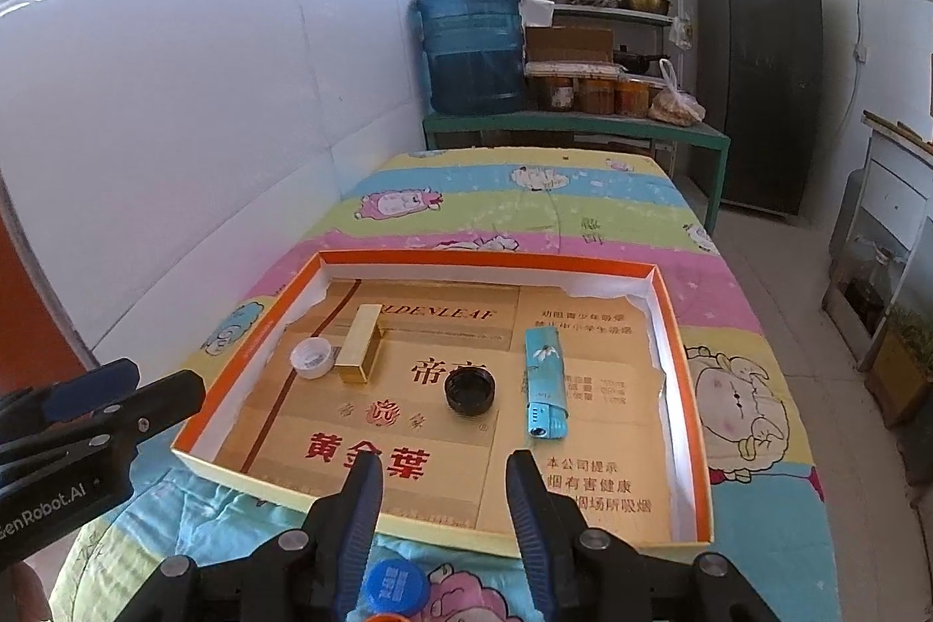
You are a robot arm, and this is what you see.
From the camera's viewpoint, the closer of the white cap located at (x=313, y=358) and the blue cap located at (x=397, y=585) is the blue cap.
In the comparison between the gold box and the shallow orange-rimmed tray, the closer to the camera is the shallow orange-rimmed tray.
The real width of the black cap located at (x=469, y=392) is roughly 31 mm.
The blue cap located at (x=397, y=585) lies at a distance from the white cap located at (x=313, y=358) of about 168 mm.
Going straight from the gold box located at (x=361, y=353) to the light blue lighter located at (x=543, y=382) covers 119 mm.
